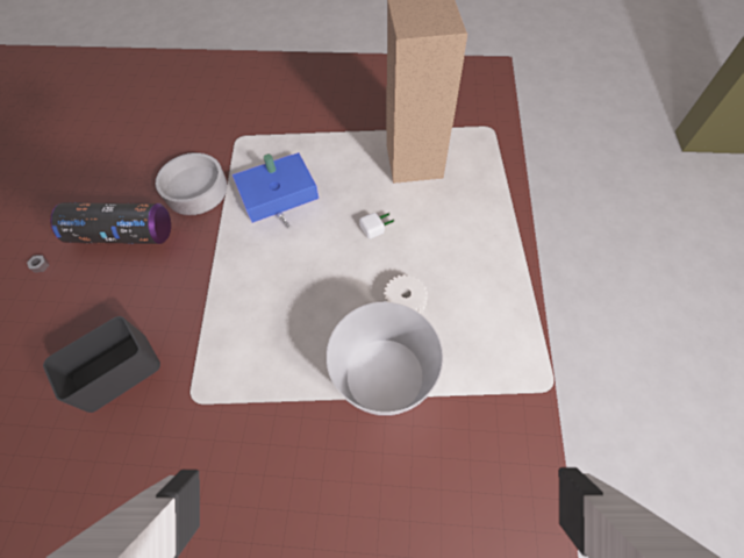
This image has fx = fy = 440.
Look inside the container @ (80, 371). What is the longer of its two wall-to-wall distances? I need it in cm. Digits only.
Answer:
8.5
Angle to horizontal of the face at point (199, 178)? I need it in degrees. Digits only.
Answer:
0
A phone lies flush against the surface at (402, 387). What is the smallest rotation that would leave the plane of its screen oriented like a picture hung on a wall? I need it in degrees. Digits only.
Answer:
90
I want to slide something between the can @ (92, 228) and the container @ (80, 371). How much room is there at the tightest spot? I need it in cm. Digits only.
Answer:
11.7
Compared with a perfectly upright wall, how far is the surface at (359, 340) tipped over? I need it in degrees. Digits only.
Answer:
14
